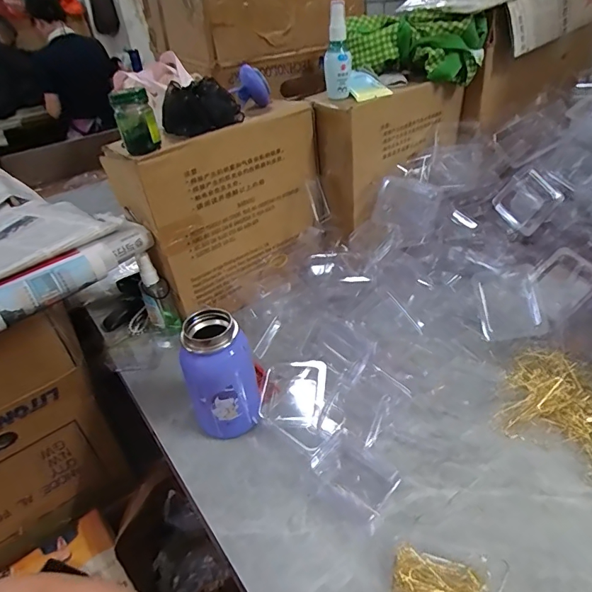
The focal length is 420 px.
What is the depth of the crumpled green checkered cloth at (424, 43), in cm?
67.0
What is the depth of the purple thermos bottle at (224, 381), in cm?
46.7
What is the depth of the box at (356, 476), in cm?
42.9
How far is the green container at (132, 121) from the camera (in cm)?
49.2
